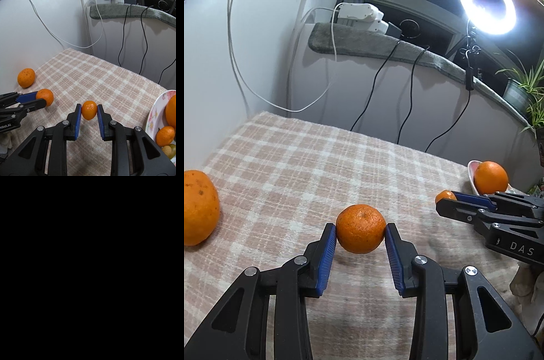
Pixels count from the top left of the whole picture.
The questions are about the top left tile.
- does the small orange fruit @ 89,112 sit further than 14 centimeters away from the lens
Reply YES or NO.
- NO
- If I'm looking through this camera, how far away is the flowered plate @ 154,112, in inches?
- 4.0 inches
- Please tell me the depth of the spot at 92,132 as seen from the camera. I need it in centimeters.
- 13.3 centimeters
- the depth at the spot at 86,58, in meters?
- 0.274 meters
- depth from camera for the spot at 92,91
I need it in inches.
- 7.3 inches
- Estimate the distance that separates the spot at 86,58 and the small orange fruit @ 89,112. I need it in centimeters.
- 21.2 centimeters
